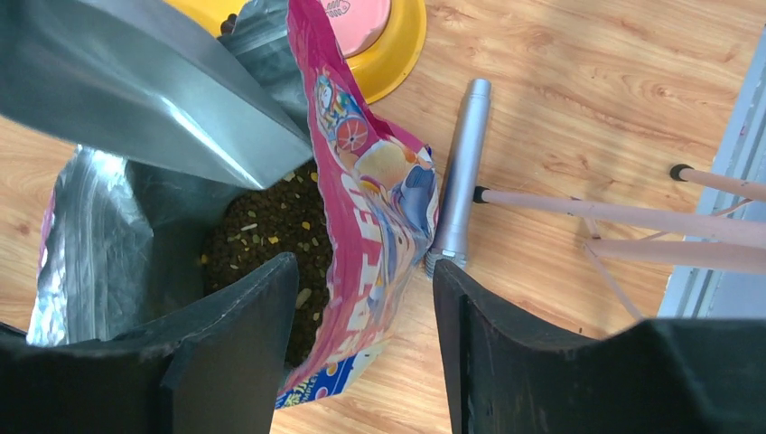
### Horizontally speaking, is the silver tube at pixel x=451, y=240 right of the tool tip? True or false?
True.

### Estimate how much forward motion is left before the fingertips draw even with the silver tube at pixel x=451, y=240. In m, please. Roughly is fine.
0.17 metres forward.

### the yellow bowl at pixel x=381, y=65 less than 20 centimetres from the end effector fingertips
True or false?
False.

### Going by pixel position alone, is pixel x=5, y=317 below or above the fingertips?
Below.

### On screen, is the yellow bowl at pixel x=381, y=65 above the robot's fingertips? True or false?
True.

